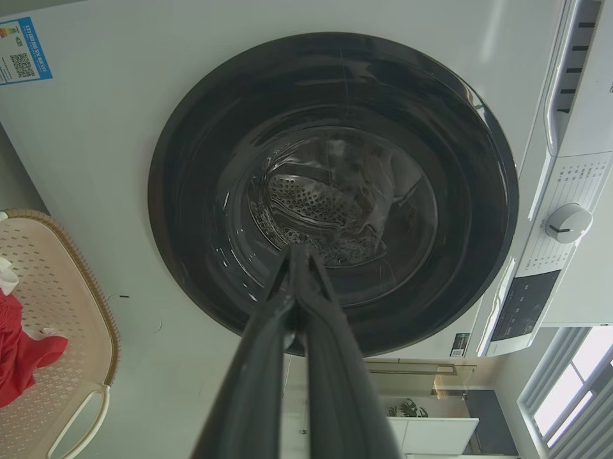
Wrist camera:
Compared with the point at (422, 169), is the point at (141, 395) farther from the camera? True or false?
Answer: True
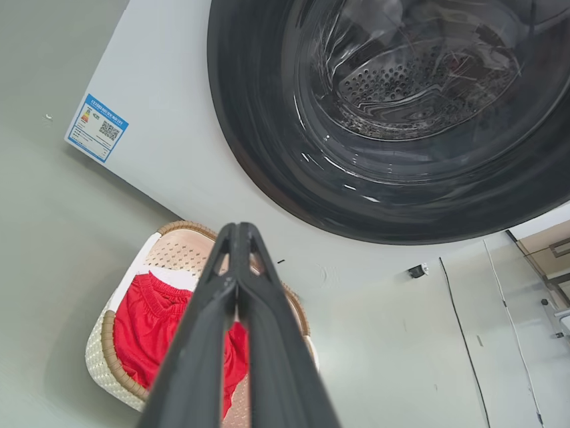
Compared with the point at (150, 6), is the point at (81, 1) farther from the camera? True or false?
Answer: True
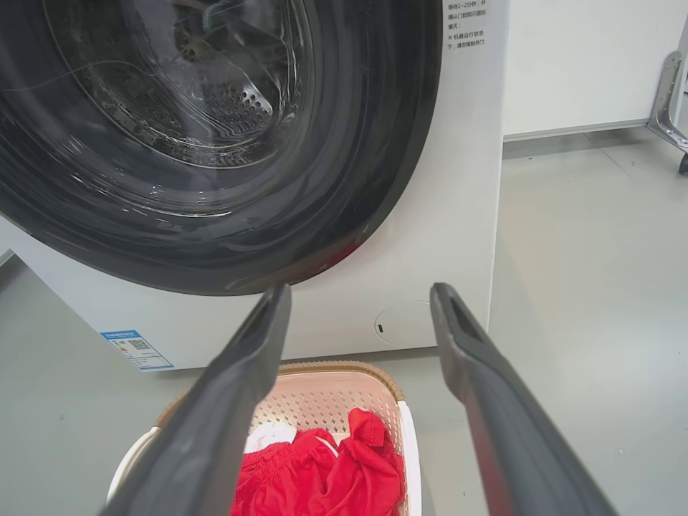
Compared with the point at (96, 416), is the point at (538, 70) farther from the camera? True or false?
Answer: True
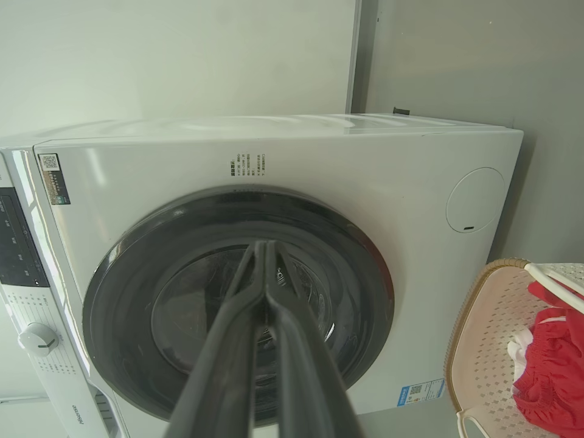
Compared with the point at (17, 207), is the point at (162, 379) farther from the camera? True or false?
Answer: True
